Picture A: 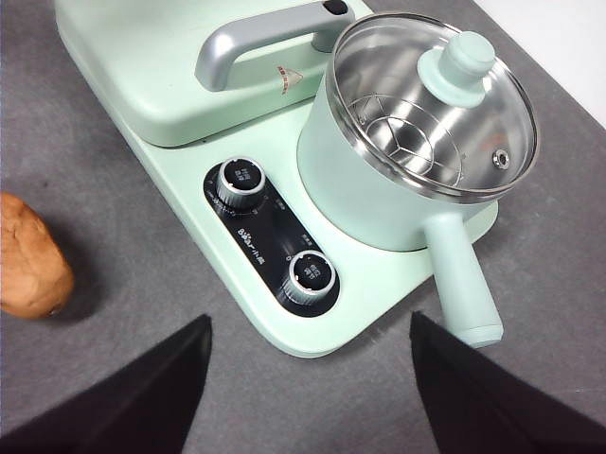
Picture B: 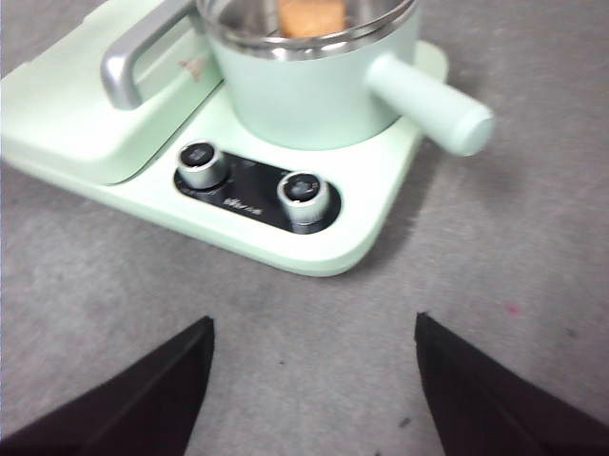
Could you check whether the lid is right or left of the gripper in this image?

left

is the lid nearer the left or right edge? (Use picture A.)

right

